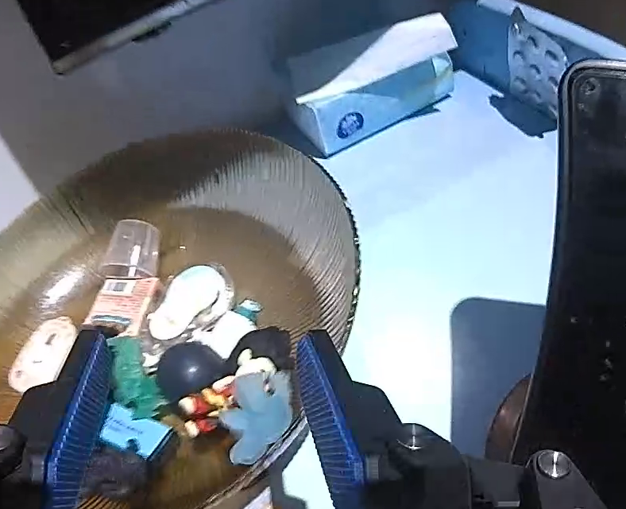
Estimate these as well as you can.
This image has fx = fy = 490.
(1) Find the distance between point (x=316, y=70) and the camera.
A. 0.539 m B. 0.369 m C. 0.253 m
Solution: B.
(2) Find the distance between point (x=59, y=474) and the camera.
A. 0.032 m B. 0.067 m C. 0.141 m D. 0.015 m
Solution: B.
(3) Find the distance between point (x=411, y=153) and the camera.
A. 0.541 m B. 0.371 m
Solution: B.
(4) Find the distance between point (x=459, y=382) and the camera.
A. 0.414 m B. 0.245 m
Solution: B.
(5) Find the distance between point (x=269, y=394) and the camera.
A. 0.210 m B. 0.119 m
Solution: A.
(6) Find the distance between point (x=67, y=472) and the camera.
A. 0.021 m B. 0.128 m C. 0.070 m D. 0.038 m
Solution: C.
